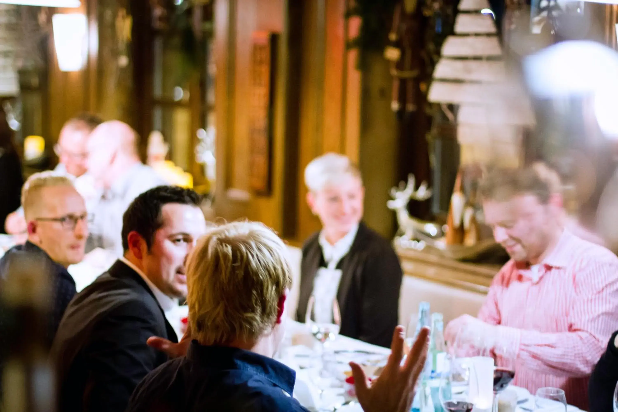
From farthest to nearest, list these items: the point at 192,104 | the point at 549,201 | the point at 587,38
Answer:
the point at 192,104
the point at 587,38
the point at 549,201

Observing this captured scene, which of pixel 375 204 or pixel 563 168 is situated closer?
pixel 563 168

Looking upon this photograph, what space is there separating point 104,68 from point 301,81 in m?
5.37

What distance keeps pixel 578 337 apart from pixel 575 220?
5.03 feet

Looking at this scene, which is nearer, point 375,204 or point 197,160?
point 375,204

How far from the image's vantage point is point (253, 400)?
2479mm

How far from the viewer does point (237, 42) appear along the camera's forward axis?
10421 mm

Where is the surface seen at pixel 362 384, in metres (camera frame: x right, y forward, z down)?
(0.10, 2.51, 0.33)

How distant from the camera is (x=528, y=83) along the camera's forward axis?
6629 mm

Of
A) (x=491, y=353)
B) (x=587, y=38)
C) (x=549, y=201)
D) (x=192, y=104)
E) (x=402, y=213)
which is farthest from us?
(x=192, y=104)

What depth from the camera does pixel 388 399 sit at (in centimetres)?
249

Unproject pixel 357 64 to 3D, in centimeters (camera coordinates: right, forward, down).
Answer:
(29, 811, -83)

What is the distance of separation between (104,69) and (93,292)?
1054cm

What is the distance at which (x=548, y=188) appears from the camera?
203 inches

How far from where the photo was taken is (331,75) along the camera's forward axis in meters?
8.73

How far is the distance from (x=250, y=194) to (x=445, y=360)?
20.2ft

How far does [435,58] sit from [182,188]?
11.1 feet

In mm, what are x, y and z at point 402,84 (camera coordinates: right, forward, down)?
(544, 7968, -706)

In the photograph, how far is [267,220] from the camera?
9.83m

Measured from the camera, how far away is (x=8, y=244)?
8315 millimetres

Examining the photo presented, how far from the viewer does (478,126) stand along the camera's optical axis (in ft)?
23.5

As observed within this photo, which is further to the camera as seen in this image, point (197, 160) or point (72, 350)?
point (197, 160)

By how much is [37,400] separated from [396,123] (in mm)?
7161
